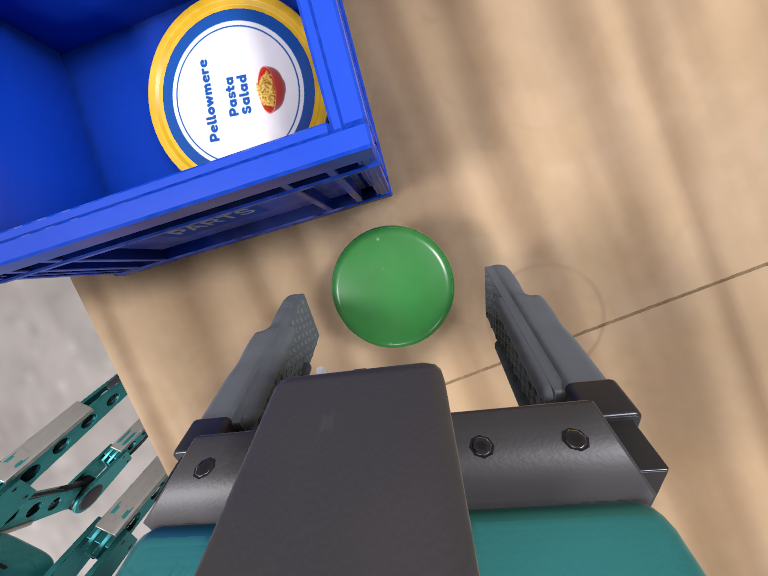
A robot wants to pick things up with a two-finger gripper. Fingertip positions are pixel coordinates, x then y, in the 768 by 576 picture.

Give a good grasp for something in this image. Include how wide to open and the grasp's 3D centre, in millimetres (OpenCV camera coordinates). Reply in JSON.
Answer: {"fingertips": [[340, 237], [451, 327]], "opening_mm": 86, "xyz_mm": [7, -3, 185]}

